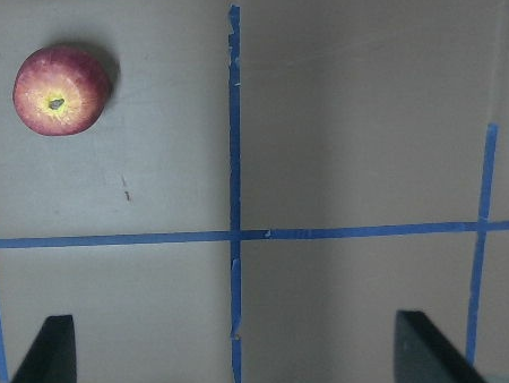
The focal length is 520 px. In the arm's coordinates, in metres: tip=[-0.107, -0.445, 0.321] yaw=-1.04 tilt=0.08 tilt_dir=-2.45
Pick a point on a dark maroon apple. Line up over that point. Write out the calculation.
Dark maroon apple: at (60, 93)
Where the gripper would land: (201, 130)
Offset right in the picture ≈ -0.112 m
Offset up in the picture ≈ 0.045 m
Picture right, in the arm's axes = (cos(yaw), sin(yaw)) = (cos(-1.04), sin(-1.04)) = (0.506, -0.862)
Picture up, in the arm's axes = (-sin(yaw), cos(yaw)) = (0.862, 0.506)
Move = offset right × picture right + offset up × picture up = -0.112 × (0.506, -0.862) + 0.045 × (0.862, 0.506) = (-0.018, 0.119) m
Target = tip + move = (-0.107, -0.445) + (-0.018, 0.119) = (-0.125, -0.326) m
Length of the move = √((-0.018)² + 0.119²) = 0.120 m
Lined up before moving (within 0.02 m)? 0.120 ≥ 0.02, so no
